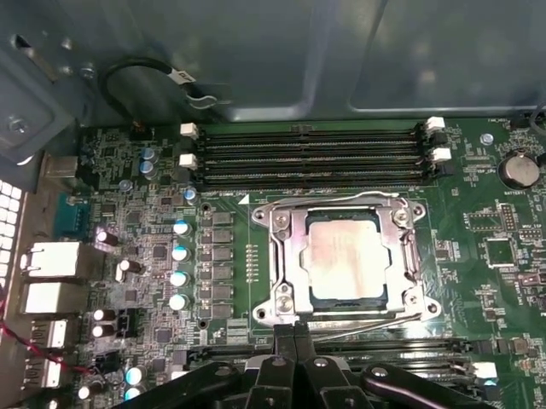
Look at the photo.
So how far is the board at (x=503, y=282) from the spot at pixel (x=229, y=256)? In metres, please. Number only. 0.155
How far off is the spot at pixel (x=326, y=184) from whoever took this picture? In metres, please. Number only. 0.204
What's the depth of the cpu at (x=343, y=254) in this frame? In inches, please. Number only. 7.3
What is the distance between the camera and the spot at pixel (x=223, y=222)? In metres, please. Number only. 0.192
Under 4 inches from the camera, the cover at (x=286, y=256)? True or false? false
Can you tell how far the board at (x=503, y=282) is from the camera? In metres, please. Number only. 0.190
